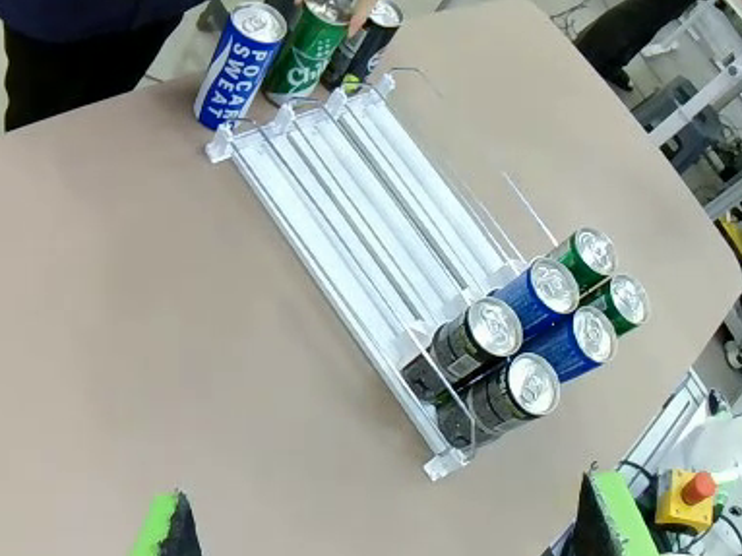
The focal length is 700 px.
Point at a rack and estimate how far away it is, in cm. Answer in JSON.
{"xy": [394, 237], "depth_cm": 70.3}
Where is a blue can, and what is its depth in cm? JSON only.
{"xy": [254, 31], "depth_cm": 57.8}
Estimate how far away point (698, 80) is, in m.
3.07
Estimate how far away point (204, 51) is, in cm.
195.8
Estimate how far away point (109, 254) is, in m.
0.57
